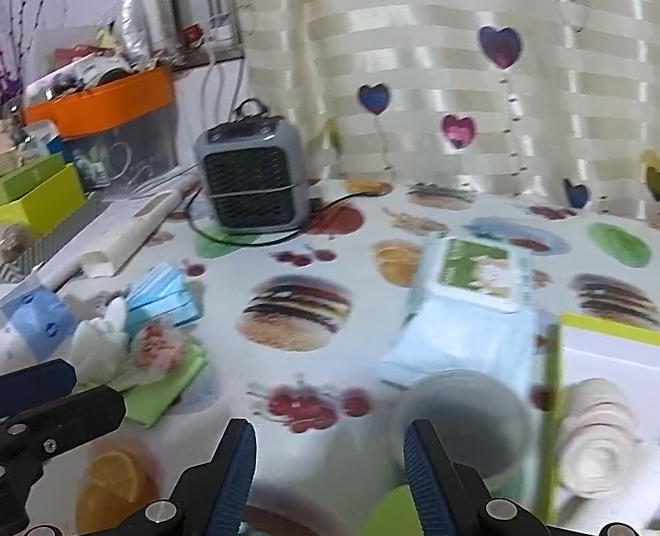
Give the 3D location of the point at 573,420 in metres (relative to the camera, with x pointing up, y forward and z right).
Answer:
(-0.075, 0.182, 0.129)

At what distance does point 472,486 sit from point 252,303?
1.015 ft

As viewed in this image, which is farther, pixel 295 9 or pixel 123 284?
pixel 295 9

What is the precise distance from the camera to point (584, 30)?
0.40 metres

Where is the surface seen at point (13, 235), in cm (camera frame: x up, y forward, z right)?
(6.4, 46.5, -44.3)

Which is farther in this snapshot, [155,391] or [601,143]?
[601,143]

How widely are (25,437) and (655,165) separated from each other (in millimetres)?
707

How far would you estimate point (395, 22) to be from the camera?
1.626 feet

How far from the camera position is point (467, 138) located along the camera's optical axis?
549 millimetres

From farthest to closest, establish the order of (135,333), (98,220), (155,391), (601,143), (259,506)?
(98,220) → (601,143) → (135,333) → (155,391) → (259,506)

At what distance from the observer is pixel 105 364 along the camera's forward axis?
0.886 ft

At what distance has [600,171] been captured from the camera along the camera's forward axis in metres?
0.50

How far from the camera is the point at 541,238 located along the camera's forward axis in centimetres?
44.5

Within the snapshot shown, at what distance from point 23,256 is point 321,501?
20.58 inches

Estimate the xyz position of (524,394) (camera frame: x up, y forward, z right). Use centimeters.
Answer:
(-7.1, 21.7, 11.4)

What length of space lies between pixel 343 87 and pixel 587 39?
1.147 ft

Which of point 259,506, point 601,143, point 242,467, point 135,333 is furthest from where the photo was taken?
point 601,143

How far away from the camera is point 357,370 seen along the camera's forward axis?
0.30 metres

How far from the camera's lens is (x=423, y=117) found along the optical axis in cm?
55.0

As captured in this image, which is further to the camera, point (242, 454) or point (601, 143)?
point (601, 143)

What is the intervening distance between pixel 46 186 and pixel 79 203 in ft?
0.27

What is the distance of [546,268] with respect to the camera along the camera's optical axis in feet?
1.29

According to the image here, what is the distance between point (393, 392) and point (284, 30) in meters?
0.50
